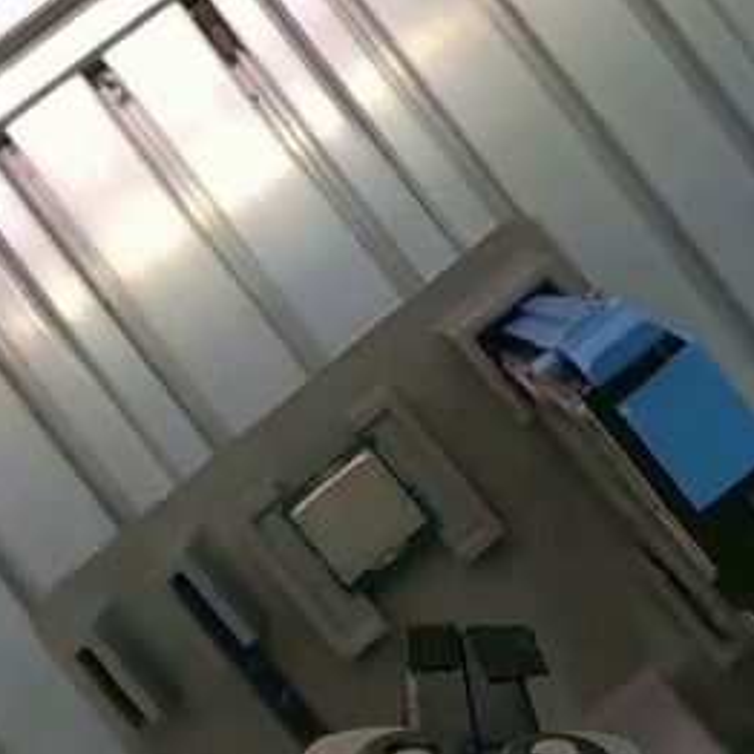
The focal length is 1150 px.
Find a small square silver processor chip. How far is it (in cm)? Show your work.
Location: (355, 513)
Opposite edges: (323, 475), (393, 559)
Size in pixels = sqrt((393 - 323)**2 + (559 - 475)**2) = 109 px
Physical size ~ 3.4 cm
Depth = focal length * physical size / size in pixels = 1150 * 3.4 / 109 = 35.9 cm
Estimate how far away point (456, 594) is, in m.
0.365
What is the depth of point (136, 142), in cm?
38.0
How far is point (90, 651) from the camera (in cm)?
34.6
